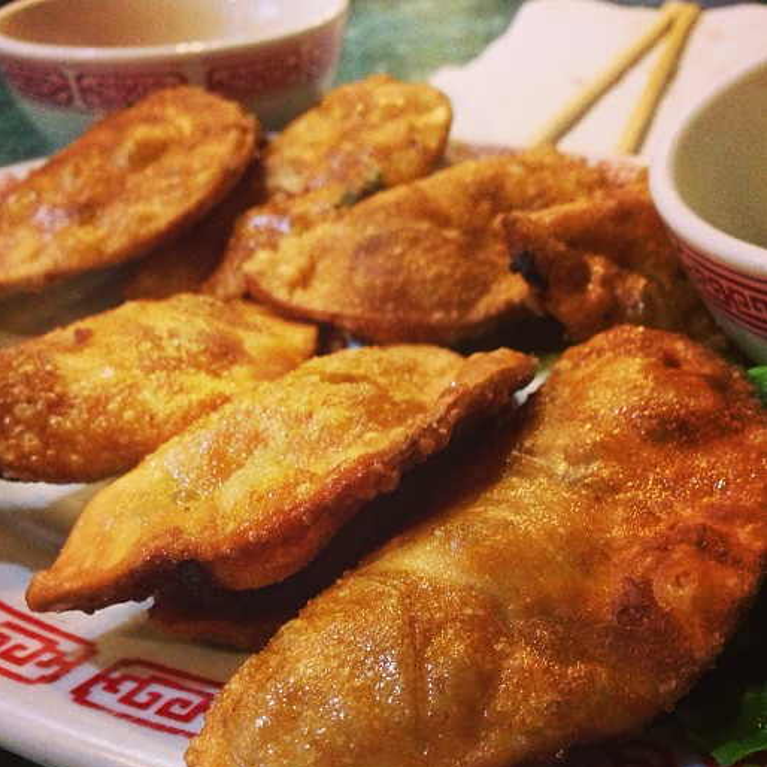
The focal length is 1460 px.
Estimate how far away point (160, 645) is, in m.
0.238
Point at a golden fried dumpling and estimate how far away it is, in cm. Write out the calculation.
Pixel: (273, 472)
Edges: (27, 597), (524, 355)
Apparent span = sqrt((524 - 27)^2 + (597 - 355)^2) = 553 px
True span ≈ 9.0 cm
Depth = focal length * true span / apparent span = 1460 * 9.0 / 553 = 23.8 cm
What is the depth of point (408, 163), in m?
0.349
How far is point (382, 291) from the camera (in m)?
0.303
